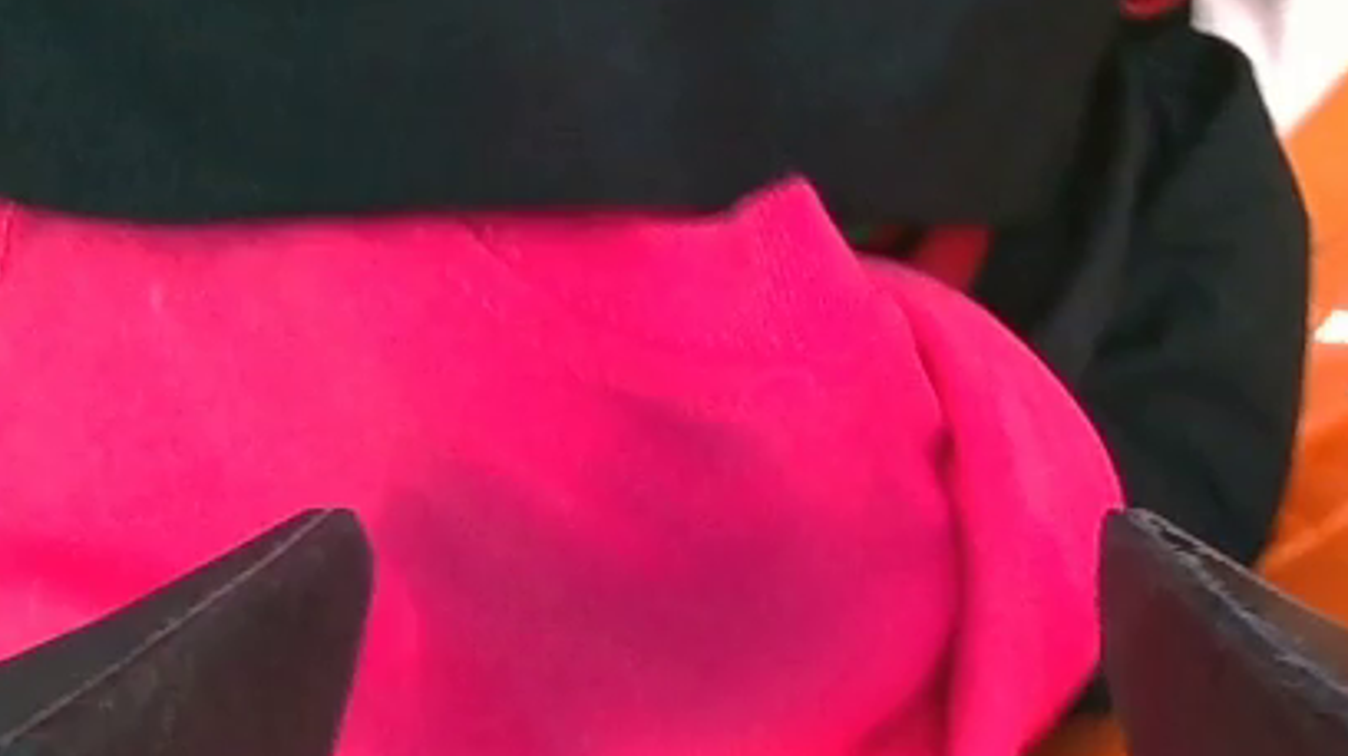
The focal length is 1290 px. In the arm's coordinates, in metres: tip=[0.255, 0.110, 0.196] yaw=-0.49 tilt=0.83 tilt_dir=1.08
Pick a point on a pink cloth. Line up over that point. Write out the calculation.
Pink cloth: at (728, 513)
Spot straight below the gripper: (738, 489)
Error right in the picture ≈ -0.001 m
Error up in the picture ≈ -0.004 m
Picture right, in the arm's axes = (cos(yaw), sin(yaw)) = (cos(-0.49), sin(-0.49)) = (0.882, -0.471)
Picture up, in the arm's axes = (-sin(yaw), cos(yaw)) = (0.471, 0.882)
Move = error right × picture right + error up × picture up = -0.001 × (0.882, -0.471) + (-0.004) × (0.471, 0.882) = (-0.003, -0.003) m
Target = tip + move = (0.255, 0.110) + (-0.003, -0.003) = (0.252, 0.107) m
Distance to move = √((-0.003)² + (-0.003)²) = 0.004 m
Lined up already (within 0.02 m)? 0.004 < 0.02, so yes
